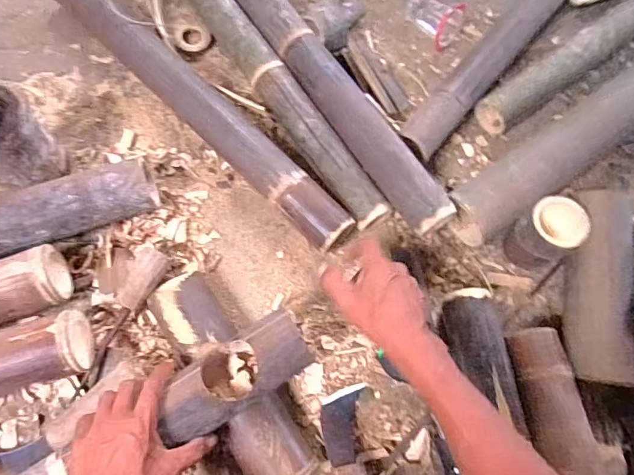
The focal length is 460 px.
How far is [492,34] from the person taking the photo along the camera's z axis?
28.16 inches

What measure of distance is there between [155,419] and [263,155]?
1.135ft

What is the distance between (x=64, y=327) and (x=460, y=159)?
1.943 ft

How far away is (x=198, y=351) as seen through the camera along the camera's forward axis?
1.807 ft

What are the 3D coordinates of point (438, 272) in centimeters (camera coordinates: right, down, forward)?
(16.8, 4.8, 64.5)

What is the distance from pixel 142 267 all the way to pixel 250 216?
16.6 cm

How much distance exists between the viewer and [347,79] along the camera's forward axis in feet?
2.109

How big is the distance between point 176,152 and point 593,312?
1.989 feet

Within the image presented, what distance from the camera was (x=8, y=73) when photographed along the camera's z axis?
0.691 m

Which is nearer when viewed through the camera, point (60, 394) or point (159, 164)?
point (60, 394)

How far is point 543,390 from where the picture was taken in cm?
52.1

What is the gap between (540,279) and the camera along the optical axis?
25.78 inches

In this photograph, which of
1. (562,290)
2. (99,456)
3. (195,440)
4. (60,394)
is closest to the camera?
(99,456)

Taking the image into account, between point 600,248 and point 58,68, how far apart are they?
0.827 metres

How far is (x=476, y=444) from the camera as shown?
14.85 inches

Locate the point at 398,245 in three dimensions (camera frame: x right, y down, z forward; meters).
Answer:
(0.115, 0.011, 0.656)

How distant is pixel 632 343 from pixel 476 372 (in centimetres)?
19.6

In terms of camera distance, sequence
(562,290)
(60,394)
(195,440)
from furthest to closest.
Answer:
(562,290) > (60,394) > (195,440)

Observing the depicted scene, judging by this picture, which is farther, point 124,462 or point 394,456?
point 394,456

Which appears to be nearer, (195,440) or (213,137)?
(195,440)

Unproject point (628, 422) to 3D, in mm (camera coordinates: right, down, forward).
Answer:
(371, 220, 564)

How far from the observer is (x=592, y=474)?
1.583 feet

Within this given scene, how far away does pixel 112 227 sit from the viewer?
2.045 feet
